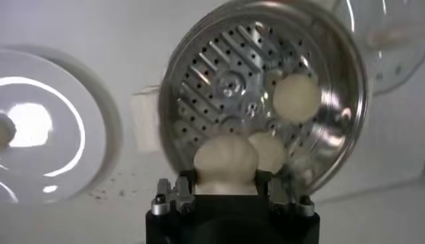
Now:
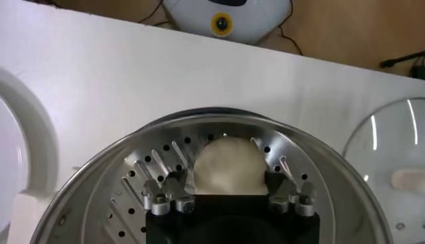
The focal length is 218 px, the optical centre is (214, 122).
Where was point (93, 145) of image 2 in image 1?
[137, 87]
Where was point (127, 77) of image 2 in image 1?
[144, 24]
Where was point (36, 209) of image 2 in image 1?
[145, 101]
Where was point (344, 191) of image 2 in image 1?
[327, 37]
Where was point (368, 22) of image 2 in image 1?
out of view
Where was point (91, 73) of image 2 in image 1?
[115, 30]
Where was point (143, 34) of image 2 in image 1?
out of view
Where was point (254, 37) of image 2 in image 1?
out of view
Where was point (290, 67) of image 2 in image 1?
out of view
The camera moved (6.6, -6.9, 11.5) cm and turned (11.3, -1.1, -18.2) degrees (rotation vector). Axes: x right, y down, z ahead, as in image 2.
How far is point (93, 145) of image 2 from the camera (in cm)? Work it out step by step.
Match in image 1: (137, 87)
Lens distortion: small
With the camera's turn undone = (137, 87) rotated by (-11.3, 1.1, 18.2) degrees = (151, 109)
Shift in x = 151 - 93 = 58 px
Pixels from centre = 151 - 214 = -63 px
Depth = (focal length * move right - pixels from centre * move ahead) / shift = (218 * 6.6 - (-63) * 11.5) / 58 = (1438.8 - (-724.5)) / 58 = 2163.3 / 58 = 37.3 cm
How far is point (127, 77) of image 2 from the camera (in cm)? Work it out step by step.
Match in image 1: (144, 24)
Lens distortion: small
With the camera's turn undone = (144, 24) rotated by (-11.3, 1.1, 18.2) degrees = (178, 57)
Shift in x = 178 - 127 = 51 px
Pixels from centre = 178 - 214 = -36 px
Depth = (focal length * move right - pixels from centre * move ahead) / shift = (218 * 6.6 - (-36) * 11.5) / 51 = (1438.8 - (-414)) / 51 = 1852.8 / 51 = 36.3 cm
